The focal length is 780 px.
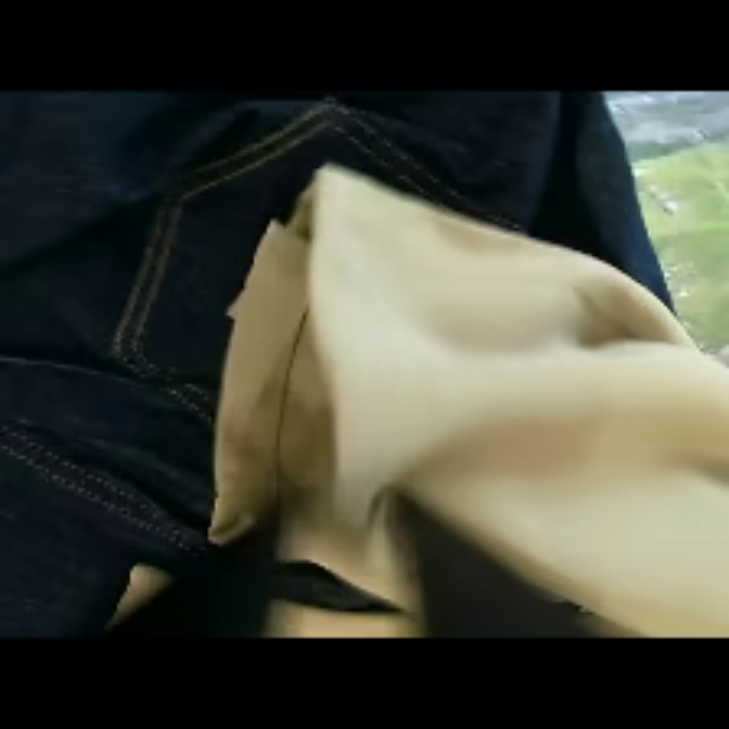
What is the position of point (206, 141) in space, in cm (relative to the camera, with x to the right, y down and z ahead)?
(-4.8, -8.5, 28.2)

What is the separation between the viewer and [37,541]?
0.295m

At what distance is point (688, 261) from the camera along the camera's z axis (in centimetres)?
30.5

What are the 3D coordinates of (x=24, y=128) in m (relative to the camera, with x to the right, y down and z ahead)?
(-0.110, -0.087, 0.272)

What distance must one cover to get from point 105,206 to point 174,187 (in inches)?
0.99

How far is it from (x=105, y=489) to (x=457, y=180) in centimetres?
17.5

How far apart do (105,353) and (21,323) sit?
32mm

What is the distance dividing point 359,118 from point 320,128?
1.5 centimetres

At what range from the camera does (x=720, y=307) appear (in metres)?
0.307

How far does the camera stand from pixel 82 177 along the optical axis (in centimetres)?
27.6

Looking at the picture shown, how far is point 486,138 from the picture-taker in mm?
290

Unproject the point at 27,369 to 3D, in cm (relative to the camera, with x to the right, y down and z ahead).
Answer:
(-11.4, -0.3, 28.6)

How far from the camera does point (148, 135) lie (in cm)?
27.8

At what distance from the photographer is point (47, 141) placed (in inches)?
10.75

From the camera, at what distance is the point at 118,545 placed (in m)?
0.295

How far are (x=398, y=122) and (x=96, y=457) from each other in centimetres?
16.7

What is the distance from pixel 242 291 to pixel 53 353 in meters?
0.073

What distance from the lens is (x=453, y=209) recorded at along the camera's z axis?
29.3cm
